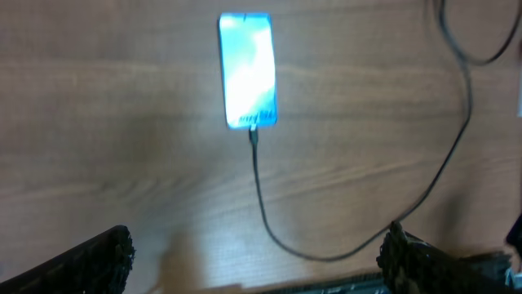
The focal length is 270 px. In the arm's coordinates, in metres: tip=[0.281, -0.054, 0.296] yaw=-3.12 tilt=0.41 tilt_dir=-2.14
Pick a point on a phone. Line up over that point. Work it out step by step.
Phone: at (245, 28)
Spot straight below the gripper: (211, 146)
Offset right in the picture ≈ 0.048 m
Offset up in the picture ≈ 0.167 m
Picture right, in the arm's axes = (cos(yaw), sin(yaw)) = (cos(-3.12), sin(-3.12)) = (-1.000, -0.022)
Picture up, in the arm's axes = (-sin(yaw), cos(yaw)) = (0.022, -1.000)
Move = offset right × picture right + offset up × picture up = 0.048 × (-1.000, -0.022) + 0.167 × (0.022, -1.000) = (-0.044, -0.168) m
Target = tip + move = (0.281, -0.054) + (-0.044, -0.168) = (0.237, -0.222) m
Length of the move = √((-0.044)² + (-0.168)²) = 0.174 m
Lined up before moving (within 0.02 m)? 0.174 ≥ 0.02, so no
